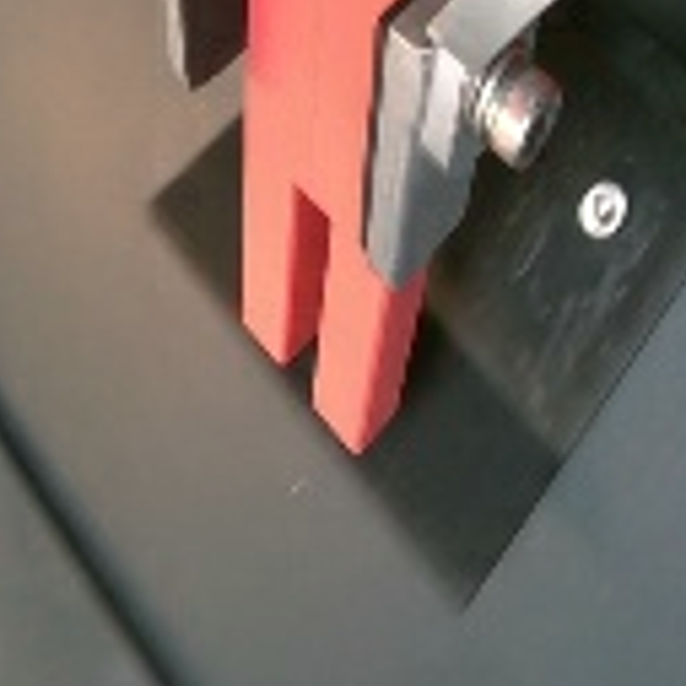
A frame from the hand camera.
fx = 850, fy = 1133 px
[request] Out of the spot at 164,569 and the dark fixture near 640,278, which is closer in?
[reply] The dark fixture near 640,278
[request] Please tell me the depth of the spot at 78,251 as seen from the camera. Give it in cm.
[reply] 30.3cm
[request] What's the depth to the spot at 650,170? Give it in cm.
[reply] 20.4cm
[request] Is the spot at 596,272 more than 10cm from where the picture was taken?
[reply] Yes
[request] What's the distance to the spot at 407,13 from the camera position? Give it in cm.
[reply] 10.7cm
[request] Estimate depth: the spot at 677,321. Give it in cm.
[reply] 21.4cm
